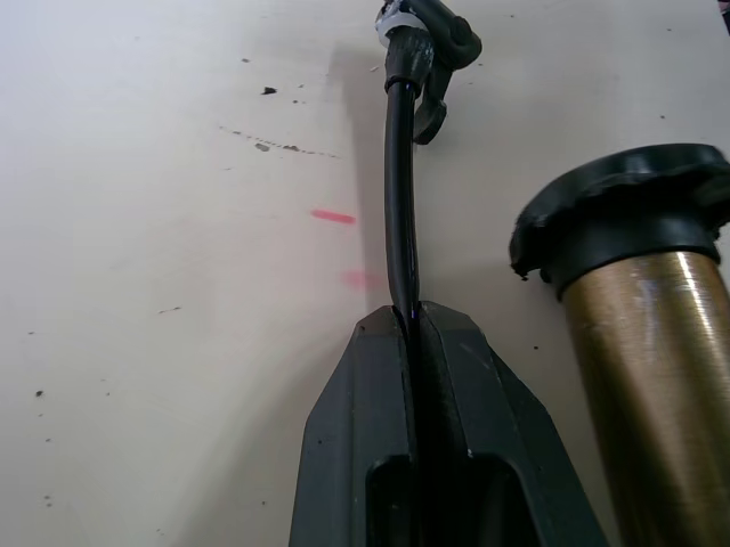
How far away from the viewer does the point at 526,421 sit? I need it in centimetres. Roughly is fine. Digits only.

6

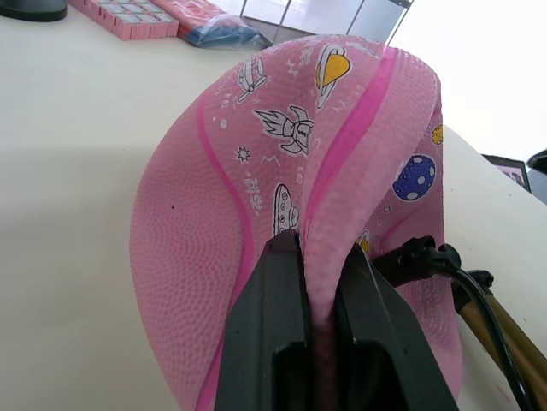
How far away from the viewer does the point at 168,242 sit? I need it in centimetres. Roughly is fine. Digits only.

13

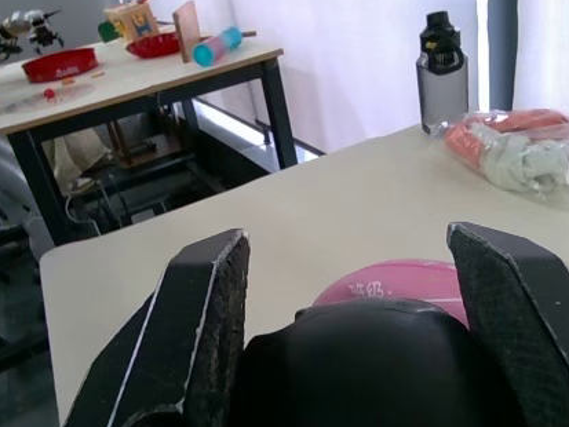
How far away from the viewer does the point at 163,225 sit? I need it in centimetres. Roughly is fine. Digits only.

80

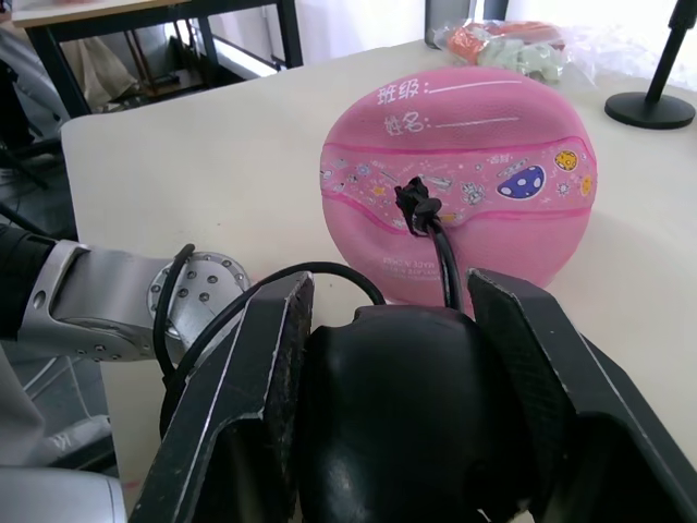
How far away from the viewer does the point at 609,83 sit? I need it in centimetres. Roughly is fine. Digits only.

59

